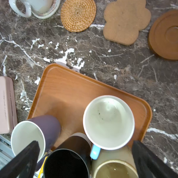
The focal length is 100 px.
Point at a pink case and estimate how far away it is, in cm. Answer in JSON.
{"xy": [2, 104], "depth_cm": 30.0}
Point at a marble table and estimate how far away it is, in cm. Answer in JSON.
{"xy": [159, 108], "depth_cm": 24.4}
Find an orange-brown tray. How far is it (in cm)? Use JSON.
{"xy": [66, 86], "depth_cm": 29.0}
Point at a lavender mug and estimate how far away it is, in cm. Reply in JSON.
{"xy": [43, 128], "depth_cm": 21.8}
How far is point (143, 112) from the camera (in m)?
0.246
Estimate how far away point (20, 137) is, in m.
0.238
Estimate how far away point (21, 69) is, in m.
0.327
